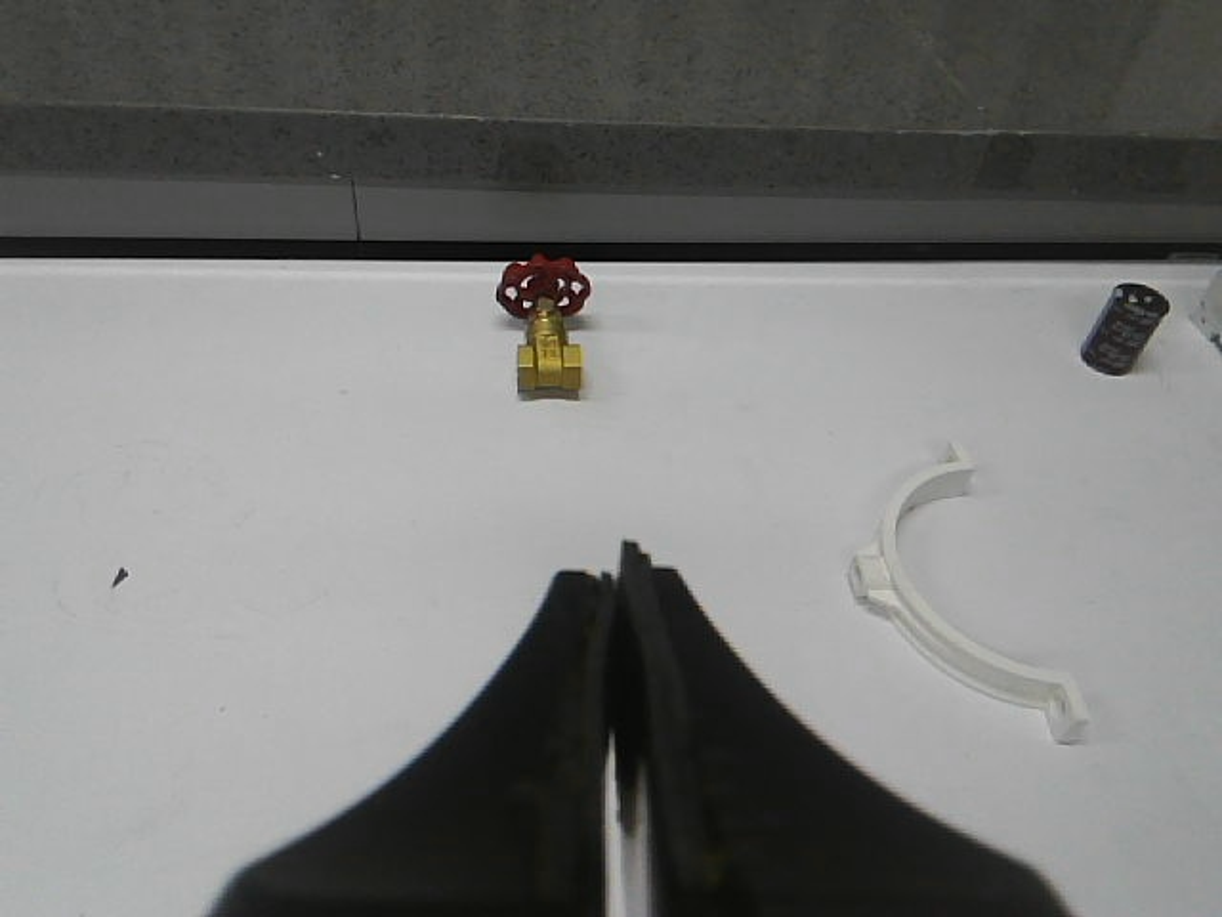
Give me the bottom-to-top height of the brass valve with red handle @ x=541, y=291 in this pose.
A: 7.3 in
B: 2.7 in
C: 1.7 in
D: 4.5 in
C: 1.7 in
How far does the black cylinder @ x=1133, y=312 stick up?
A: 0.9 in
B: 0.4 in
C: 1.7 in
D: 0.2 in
C: 1.7 in
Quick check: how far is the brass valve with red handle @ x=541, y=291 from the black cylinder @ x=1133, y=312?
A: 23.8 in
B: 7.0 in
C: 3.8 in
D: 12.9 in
D: 12.9 in
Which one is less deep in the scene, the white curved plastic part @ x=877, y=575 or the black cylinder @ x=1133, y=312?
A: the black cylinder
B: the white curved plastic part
B: the white curved plastic part
